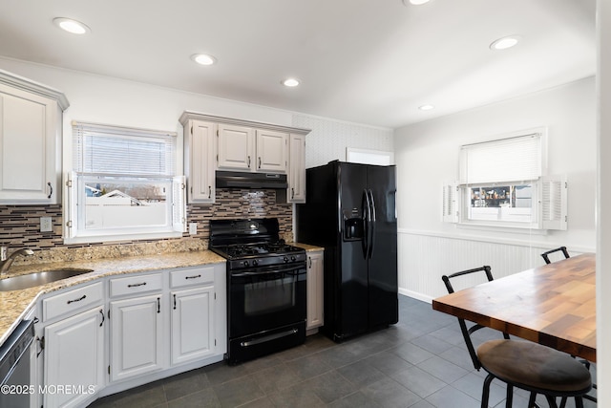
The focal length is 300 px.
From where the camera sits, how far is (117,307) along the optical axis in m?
2.18

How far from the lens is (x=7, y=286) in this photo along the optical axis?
1.98 m

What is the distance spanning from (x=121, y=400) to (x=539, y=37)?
153 inches

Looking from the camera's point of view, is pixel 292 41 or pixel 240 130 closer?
pixel 292 41

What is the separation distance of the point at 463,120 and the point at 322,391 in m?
3.39

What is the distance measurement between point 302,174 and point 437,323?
2292 millimetres

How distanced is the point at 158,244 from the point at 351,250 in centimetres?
189

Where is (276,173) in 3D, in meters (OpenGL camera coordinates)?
(-0.31, 0.33, -3.21)

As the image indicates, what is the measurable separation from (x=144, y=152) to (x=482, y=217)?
3.77 m

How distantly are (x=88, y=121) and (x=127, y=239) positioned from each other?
1.07 metres

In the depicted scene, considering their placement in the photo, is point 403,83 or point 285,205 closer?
point 403,83

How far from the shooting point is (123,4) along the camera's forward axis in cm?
172

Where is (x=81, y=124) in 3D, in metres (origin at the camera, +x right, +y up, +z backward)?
(-1.91, 0.68, -2.56)

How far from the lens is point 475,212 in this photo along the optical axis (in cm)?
365

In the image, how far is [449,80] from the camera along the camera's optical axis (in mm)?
2805

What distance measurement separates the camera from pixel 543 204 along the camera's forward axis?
9.86 ft

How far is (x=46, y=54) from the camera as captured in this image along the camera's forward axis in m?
2.27

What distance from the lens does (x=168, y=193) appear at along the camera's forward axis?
3006 millimetres

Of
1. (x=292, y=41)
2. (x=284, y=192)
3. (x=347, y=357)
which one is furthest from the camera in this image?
(x=284, y=192)

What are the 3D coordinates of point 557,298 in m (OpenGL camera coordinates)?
(1.19, -0.45, -1.42)

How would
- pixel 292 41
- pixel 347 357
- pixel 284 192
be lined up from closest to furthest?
1. pixel 292 41
2. pixel 347 357
3. pixel 284 192

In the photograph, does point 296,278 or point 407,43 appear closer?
point 407,43

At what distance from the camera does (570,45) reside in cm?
218
